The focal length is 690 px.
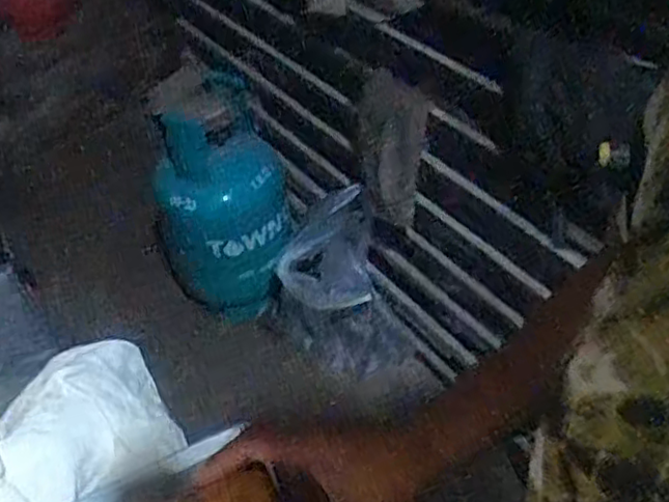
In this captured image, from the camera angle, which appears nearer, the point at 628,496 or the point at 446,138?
the point at 628,496

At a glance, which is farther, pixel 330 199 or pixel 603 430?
pixel 330 199

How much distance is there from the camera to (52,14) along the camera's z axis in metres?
0.429

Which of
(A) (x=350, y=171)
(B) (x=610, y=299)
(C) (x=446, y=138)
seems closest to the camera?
(B) (x=610, y=299)

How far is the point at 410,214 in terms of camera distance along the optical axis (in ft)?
4.318

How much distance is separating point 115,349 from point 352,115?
2.093 feet

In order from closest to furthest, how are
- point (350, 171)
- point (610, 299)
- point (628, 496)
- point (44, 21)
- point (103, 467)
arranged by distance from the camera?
point (628, 496) < point (610, 299) < point (44, 21) < point (103, 467) < point (350, 171)

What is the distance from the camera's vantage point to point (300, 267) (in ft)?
4.654

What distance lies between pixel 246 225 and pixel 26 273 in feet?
2.553

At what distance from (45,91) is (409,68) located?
0.626 m

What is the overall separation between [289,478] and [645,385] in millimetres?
234

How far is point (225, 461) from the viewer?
1.424 feet

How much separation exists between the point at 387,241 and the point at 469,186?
0.296 meters

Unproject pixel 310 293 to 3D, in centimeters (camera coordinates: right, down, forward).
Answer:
(-4.8, 8.5, 138.6)

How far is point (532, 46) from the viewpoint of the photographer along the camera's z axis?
96.4cm

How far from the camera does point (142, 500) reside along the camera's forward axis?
460 mm

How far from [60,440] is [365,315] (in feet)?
3.316

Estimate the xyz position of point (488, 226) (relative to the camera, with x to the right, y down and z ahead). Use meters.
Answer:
(0.257, -0.041, 1.152)

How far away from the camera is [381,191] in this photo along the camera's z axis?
1.296 m

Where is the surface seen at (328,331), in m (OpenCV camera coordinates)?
(-0.014, 0.177, 1.514)

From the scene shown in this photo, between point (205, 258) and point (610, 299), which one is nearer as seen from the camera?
point (610, 299)

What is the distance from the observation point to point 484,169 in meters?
1.095

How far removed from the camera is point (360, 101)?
1109 mm
